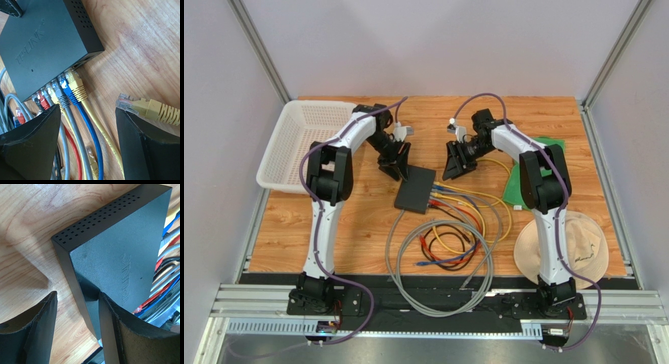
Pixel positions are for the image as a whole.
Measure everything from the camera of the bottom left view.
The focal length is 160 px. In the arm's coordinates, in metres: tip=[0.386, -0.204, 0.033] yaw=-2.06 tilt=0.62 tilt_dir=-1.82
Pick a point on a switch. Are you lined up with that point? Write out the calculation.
Switch: pixel (119, 251)
Spot straight below the gripper: (77, 296)
Offset right in the image: about 0.036 m
Offset up in the image: about 0.041 m
Image right, in the arm's axes = (cos(yaw), sin(yaw)) = (cos(-2.06), sin(-2.06)) = (-0.470, -0.883)
Image up, in the arm's axes = (-sin(yaw), cos(yaw)) = (0.883, -0.470)
Move = offset right * image right + offset up * image up = 0.036 * (-0.470, -0.883) + 0.041 * (0.883, -0.470) = (0.019, -0.051) m
New position = tip + move = (0.386, -0.204) + (0.019, -0.051) = (0.405, -0.255) m
Length of the move = sqrt(0.019^2 + (-0.051)^2) = 0.054 m
Lined up (within 0.02 m)? 0.054 >= 0.02, so no
